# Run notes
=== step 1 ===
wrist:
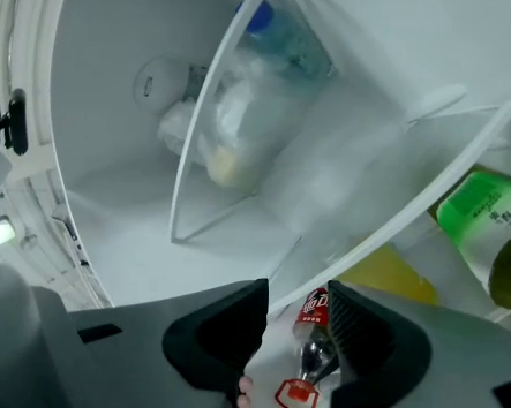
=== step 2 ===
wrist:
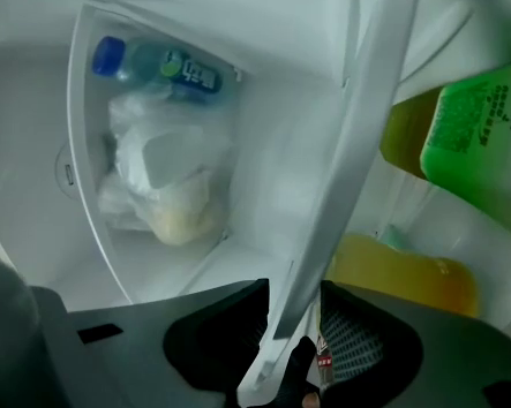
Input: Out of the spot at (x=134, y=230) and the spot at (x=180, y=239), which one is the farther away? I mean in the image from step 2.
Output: spot at (x=134, y=230)
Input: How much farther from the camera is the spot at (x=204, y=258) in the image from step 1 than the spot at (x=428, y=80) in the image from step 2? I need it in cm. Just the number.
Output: 25.6
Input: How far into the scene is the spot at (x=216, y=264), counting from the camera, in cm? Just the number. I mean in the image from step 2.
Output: 39.3
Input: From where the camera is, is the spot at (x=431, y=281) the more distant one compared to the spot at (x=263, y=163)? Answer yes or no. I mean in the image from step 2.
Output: no
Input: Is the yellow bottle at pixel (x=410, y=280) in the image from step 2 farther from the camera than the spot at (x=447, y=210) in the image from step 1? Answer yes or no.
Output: no
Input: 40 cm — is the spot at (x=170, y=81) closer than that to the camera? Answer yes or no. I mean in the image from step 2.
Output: yes
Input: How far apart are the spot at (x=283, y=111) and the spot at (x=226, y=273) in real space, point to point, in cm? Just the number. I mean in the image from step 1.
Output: 32.4
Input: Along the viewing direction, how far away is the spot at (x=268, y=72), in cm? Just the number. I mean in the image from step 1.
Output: 19.5
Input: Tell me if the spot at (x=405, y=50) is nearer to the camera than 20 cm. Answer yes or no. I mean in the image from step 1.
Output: yes
